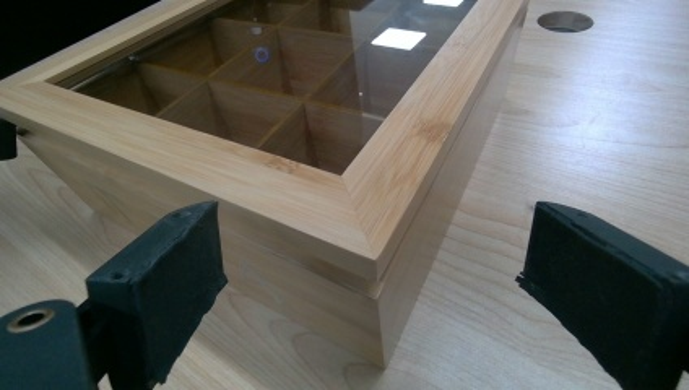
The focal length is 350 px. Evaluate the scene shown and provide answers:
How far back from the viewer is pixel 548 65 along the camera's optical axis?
304 millimetres

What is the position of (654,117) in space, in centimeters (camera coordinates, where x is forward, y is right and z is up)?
(24.5, 21.7, 5.4)

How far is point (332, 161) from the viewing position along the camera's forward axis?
0.629 feet

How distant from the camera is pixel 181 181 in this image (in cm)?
11.3

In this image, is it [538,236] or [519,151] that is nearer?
[538,236]

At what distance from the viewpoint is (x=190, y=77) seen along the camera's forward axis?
0.686 ft

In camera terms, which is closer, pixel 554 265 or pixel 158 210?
pixel 554 265

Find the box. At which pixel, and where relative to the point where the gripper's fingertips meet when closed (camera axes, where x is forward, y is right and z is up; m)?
(407,138), offset (0.015, 0.014, 0.027)

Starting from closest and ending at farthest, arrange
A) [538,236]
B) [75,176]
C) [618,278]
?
[618,278], [538,236], [75,176]

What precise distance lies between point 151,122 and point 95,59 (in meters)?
0.10

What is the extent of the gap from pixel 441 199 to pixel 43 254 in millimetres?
258

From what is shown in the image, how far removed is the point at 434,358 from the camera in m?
0.16

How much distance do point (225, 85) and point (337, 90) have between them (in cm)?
6.4

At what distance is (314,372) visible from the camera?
0.16 meters

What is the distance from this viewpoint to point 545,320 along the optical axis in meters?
0.17

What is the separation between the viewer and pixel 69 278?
217 mm

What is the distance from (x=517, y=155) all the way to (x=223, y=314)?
0.21 metres

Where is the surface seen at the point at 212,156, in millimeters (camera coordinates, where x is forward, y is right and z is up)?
(123, -46, 13)
